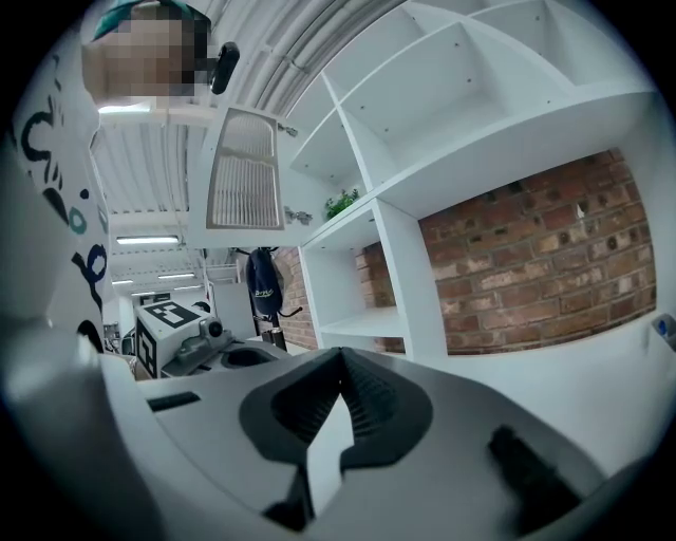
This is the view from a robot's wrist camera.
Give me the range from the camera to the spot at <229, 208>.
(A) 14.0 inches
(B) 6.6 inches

A

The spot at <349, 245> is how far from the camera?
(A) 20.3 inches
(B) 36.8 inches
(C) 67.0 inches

A

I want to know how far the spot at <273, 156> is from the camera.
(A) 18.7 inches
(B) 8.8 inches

A

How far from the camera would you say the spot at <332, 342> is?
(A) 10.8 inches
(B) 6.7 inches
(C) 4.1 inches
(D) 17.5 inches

D

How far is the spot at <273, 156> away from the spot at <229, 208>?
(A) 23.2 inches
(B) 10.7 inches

B

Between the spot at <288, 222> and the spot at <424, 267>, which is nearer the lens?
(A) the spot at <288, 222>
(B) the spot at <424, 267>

B

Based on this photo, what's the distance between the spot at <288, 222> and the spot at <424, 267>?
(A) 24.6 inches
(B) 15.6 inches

B

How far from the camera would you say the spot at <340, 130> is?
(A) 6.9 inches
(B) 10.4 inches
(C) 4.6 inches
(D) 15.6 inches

D

